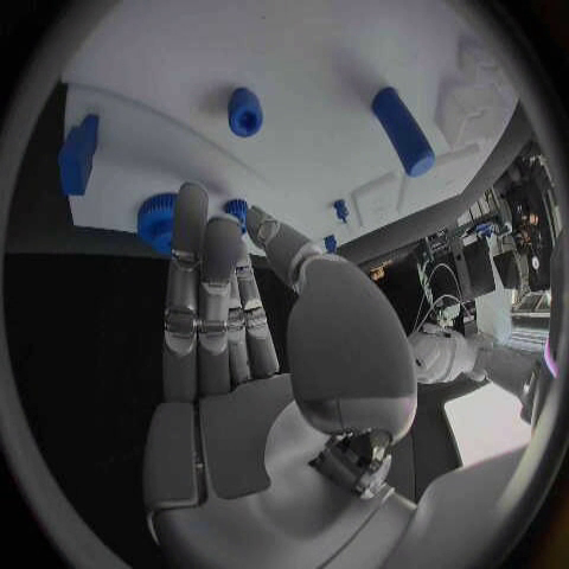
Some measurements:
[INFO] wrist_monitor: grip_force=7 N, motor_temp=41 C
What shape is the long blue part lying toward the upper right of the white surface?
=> A cylinder.
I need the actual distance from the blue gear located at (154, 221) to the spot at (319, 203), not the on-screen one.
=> roughly 0.153 meters
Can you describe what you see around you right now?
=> My grey, jointed robotic hand is reaching toward a white surface that holds several blue parts, including toothed gear-like pieces and a long rod. The surface also has some recessed outlines moulded into it. Off to the right there is a cluttered area with cables and equipment, and another pale robotic hand or arm seems to be there too.
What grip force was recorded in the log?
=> 7 N
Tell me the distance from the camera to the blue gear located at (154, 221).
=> roughly 0.097 meters
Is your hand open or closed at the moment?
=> Mostly open, with fingers extended.
